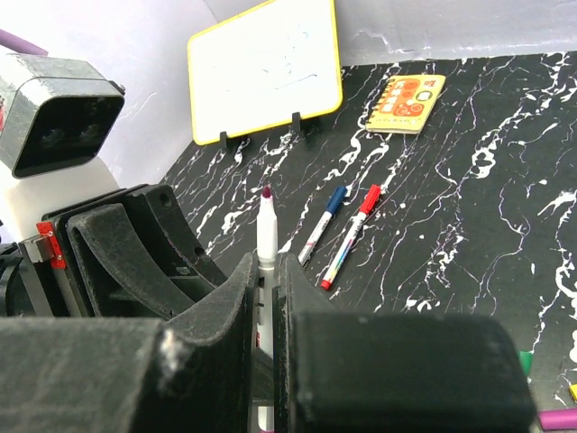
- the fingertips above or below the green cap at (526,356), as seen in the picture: above
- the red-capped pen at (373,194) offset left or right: 0.112 m to the right
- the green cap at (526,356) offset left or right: 0.029 m to the right
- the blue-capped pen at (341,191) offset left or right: 0.078 m to the right
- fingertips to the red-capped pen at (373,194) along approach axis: 0.208 m
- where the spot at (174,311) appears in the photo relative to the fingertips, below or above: below
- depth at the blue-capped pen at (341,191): 0.451 m
